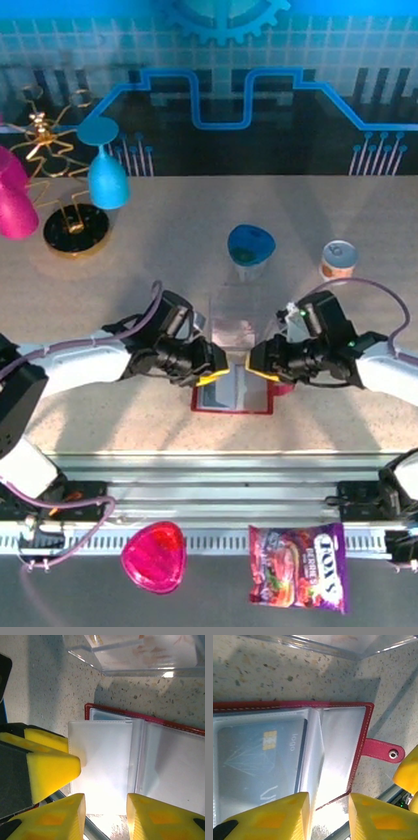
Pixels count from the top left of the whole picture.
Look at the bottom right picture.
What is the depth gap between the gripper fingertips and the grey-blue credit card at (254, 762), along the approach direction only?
about 1.3 centimetres

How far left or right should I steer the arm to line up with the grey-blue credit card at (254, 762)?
4.0 centimetres to the left

